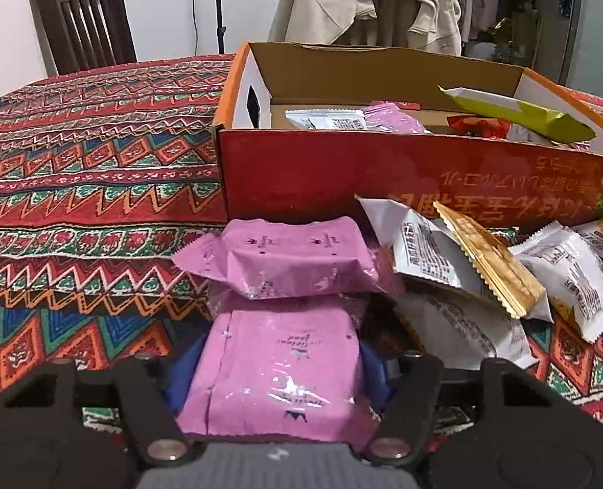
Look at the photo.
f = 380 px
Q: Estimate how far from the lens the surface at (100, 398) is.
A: 8.4 centimeters
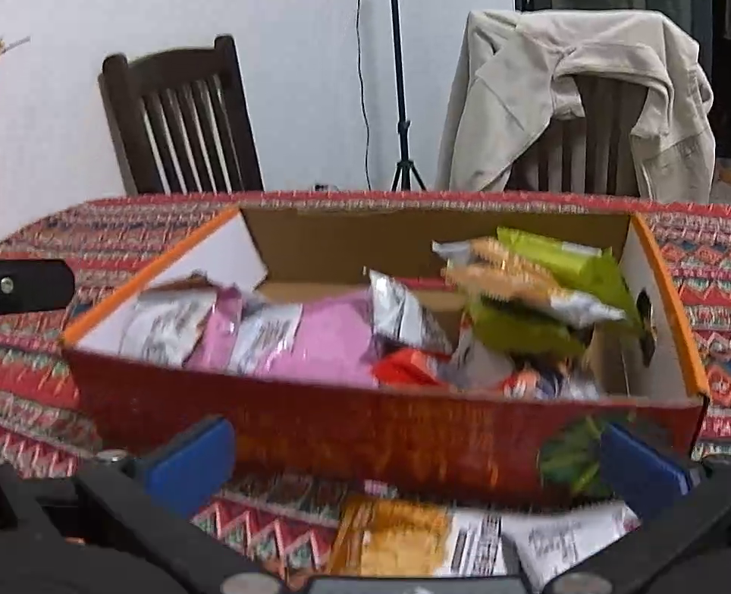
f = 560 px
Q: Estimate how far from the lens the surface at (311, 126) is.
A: 156.9 centimeters
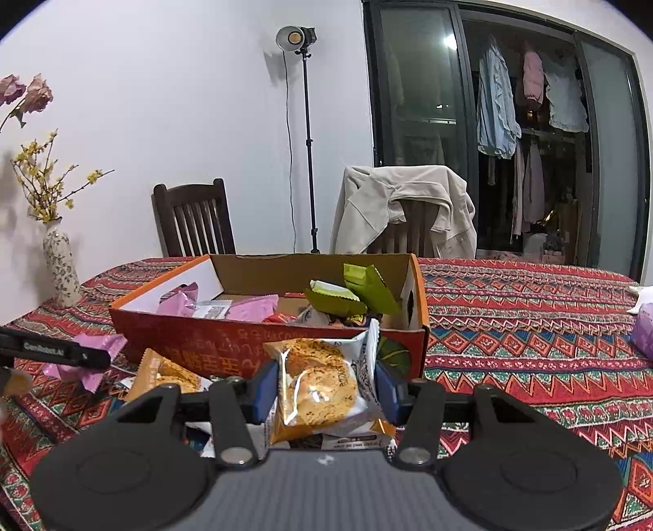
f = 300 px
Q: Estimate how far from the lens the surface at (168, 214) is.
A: 89.5 centimeters
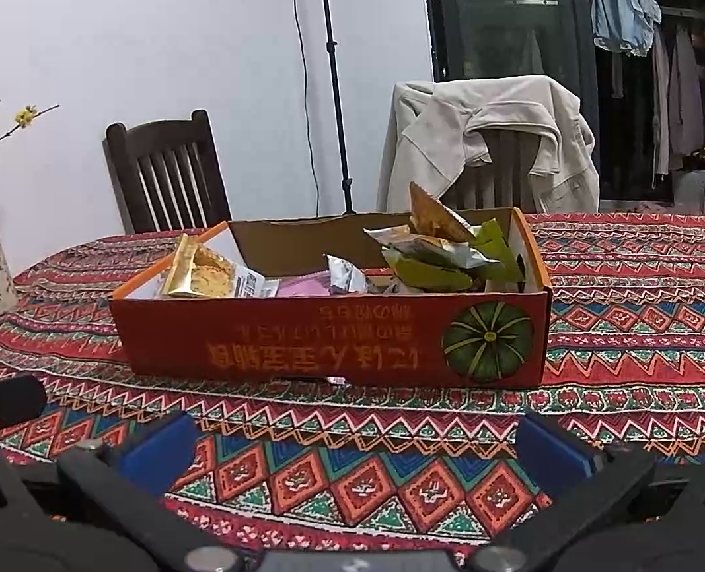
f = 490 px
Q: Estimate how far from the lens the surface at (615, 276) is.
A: 46.7 centimeters
